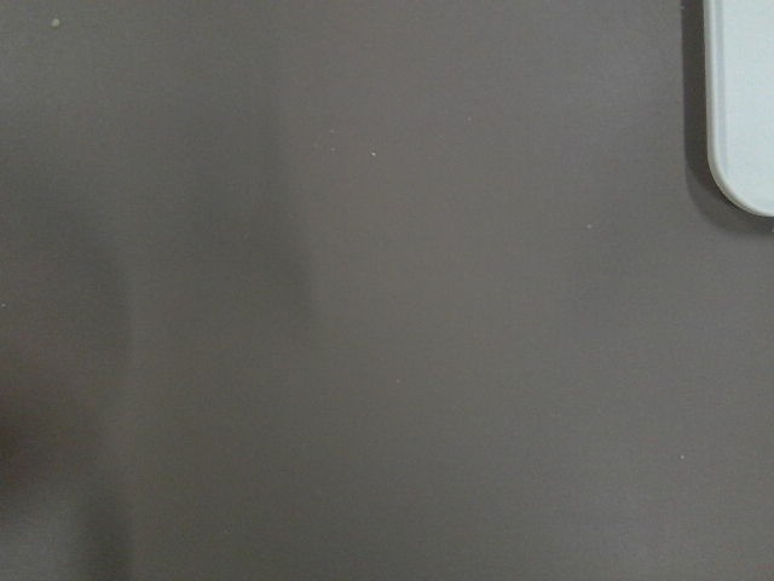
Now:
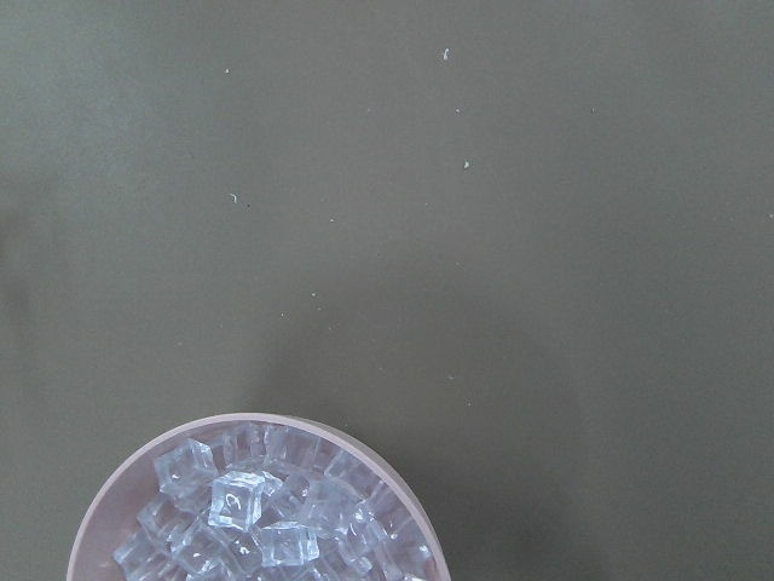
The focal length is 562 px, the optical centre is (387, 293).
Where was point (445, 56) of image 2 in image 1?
out of view
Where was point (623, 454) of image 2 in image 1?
[167, 391]
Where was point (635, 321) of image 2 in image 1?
[212, 243]
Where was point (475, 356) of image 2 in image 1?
[23, 251]
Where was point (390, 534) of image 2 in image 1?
out of view
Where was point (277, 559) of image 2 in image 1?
out of view
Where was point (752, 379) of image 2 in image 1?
[321, 329]
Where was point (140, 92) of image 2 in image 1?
out of view
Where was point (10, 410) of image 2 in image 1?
out of view
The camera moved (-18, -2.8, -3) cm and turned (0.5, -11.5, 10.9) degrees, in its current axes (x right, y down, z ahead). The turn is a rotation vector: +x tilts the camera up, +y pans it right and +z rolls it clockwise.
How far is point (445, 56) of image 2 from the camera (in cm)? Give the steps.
Match in image 1: out of view, so can't triangulate
Depth by eye ≈ 35.5 cm
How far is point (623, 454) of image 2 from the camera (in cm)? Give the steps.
Match in image 1: (167, 391)
Lens distortion: small
Without the rotation = (167, 391) rotated by (-0.5, 11.5, -10.9) degrees = (310, 418)
Shift in x = 310 - 623 = -313 px
Pixels from centre = 310 - 387 = -77 px
Depth = (focal length × move right - pixels from centre × move ahead) / shift = (562 × (-18) - (-77) × (-3)) / (-313) = (-10116 - 231) / (-313) = -10347 / (-313) = 33.1 cm
